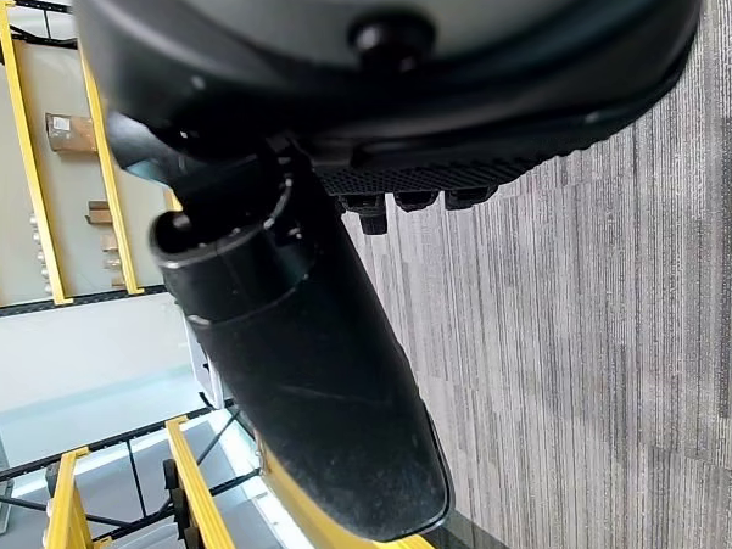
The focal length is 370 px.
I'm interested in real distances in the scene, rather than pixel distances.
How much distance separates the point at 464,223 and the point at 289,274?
0.863 m

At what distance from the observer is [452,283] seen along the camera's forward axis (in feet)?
3.086

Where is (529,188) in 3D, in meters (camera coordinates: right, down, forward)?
(0.321, -0.170, 0.722)

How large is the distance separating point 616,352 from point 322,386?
717mm

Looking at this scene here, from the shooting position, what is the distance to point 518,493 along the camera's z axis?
2.802ft

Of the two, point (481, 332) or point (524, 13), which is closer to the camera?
point (524, 13)

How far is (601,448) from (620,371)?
0.165m

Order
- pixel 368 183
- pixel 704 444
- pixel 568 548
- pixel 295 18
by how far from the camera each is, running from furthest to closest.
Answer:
1. pixel 568 548
2. pixel 704 444
3. pixel 368 183
4. pixel 295 18

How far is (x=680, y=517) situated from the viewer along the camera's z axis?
57.1 centimetres

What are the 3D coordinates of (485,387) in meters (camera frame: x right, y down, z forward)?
(0.295, 0.279, 0.894)

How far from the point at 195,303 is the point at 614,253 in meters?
0.702

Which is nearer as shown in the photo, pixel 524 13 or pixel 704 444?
pixel 524 13

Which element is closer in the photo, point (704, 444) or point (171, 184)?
point (171, 184)

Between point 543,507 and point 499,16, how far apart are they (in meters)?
1.004

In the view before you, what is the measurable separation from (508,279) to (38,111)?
2.400 metres

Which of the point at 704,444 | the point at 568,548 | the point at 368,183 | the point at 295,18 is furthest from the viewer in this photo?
the point at 568,548

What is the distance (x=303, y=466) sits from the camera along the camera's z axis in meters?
0.076

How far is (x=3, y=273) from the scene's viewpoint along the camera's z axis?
5.905ft

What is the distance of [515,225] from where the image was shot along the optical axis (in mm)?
758

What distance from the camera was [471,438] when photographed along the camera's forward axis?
3.144ft

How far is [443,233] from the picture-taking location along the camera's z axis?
94.2cm

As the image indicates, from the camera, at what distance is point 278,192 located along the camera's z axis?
6.2cm

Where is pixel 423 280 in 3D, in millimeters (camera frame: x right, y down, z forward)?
(164, 17, 1044)
